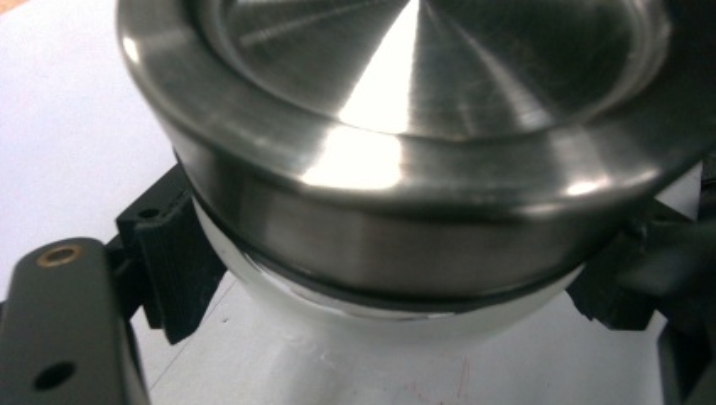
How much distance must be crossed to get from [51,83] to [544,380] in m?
0.349

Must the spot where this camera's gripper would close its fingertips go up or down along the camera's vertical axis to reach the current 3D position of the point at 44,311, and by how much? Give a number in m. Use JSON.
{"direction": "down", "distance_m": 0.022}

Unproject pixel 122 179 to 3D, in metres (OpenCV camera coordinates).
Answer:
(-0.137, -0.013, 0.212)

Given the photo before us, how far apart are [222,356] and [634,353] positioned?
0.188 meters

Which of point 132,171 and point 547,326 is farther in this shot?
point 132,171

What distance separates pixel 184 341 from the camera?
0.166 meters

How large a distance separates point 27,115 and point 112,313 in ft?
0.860

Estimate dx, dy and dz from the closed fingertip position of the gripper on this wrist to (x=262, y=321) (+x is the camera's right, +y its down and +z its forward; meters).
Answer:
(-0.050, 0.060, 0.064)

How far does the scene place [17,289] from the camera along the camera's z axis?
2.36 inches

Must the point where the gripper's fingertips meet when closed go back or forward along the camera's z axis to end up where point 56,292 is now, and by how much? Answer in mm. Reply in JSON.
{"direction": "back", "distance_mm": 48}

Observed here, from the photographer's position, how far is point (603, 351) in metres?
0.168

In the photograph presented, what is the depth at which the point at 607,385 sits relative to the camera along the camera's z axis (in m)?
0.161

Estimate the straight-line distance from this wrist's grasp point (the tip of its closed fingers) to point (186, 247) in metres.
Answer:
0.053

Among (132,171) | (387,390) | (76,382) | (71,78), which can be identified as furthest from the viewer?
(71,78)

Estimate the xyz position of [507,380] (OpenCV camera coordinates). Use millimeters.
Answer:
(66, 78, 161)

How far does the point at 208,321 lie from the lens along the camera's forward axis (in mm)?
171

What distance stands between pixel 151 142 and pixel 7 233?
3.36 inches

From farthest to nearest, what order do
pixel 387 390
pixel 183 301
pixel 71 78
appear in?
pixel 71 78 → pixel 387 390 → pixel 183 301

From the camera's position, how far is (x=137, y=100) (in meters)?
0.245

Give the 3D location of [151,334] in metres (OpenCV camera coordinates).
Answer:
(-0.095, 0.061, 0.167)

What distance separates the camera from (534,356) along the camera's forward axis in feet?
0.546

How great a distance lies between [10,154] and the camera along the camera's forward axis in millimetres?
220

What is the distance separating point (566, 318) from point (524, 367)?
3.4 centimetres

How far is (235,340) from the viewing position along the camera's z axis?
16.7 cm

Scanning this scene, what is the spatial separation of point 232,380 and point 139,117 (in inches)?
7.01

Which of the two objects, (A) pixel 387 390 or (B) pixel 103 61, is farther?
(B) pixel 103 61

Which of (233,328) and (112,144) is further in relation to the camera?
(112,144)
